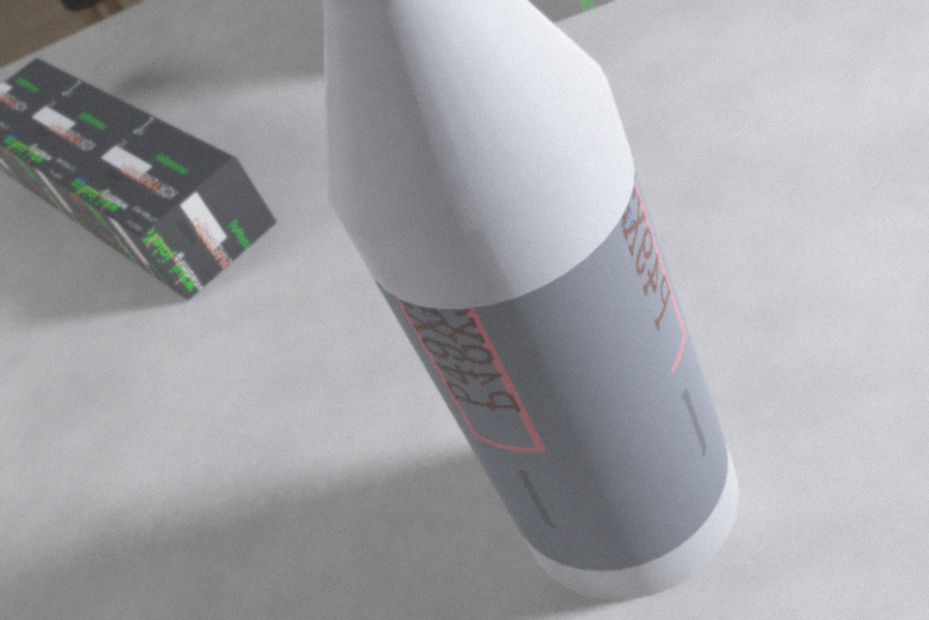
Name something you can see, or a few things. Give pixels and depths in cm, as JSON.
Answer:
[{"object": "box", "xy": [129, 177], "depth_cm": 46.7}]

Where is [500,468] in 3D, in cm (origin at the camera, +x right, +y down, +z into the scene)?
(0.9, 3.7, 27.7)

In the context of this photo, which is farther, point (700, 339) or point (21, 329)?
point (21, 329)

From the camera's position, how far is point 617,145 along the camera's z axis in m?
0.229

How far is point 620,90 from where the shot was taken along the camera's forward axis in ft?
1.492

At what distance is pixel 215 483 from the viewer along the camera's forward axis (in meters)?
0.388

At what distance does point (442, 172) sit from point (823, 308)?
0.178m

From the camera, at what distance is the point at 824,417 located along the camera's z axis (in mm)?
323

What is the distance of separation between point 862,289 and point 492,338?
160 mm

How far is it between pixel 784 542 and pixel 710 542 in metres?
0.019

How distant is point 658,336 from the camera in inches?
10.02

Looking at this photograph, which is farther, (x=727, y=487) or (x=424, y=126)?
(x=727, y=487)

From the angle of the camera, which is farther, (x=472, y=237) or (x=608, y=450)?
(x=608, y=450)

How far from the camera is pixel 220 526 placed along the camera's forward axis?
0.374 meters

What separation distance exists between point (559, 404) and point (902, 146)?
0.194 m

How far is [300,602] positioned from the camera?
34.3 cm

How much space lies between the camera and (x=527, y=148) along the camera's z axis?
212 millimetres

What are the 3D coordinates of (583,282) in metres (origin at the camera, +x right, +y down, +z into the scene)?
(0.023, -0.005, 0.230)
